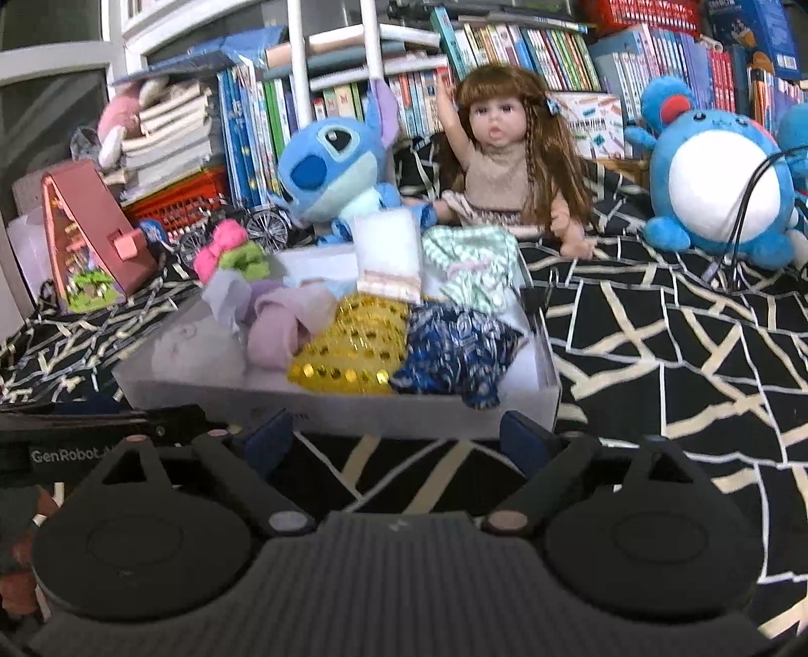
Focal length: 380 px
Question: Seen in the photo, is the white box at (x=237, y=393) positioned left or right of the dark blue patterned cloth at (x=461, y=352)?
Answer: left

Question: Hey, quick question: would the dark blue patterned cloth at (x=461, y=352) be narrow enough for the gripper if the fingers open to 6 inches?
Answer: yes

